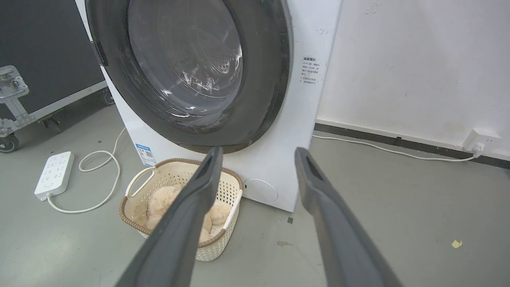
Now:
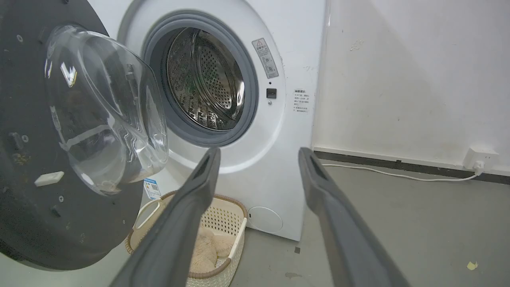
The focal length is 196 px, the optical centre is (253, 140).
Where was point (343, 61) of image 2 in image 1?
[356, 25]
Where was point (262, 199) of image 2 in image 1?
[259, 171]
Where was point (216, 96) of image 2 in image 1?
[213, 59]
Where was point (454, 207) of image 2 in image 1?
[446, 187]
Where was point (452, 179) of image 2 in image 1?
[449, 159]
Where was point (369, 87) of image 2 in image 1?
[380, 57]
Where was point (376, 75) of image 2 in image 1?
[390, 44]
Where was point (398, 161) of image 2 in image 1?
[398, 138]
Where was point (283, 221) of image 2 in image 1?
[278, 193]
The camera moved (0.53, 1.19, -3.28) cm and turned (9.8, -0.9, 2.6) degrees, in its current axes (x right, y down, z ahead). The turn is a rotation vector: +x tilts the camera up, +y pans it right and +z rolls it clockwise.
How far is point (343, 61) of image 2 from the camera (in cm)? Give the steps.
Same point in image 1: (356, 25)
Lens distortion: small
Corrected for the turn = (356, 25) rotated by (-9.8, 0.9, -2.6) degrees = (347, 62)
Shift in x = 347 − 343 = 4 px, too small to triangulate
Estimated depth ≈ 81.0 cm
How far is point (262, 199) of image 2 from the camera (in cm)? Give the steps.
Same point in image 1: (259, 171)
Lens distortion: small
Corrected for the turn = (259, 171) rotated by (-9.8, 0.9, -2.6) degrees = (265, 206)
Shift in y = 206 − 199 = 7 px, too small to triangulate
Estimated depth ≈ 56.7 cm
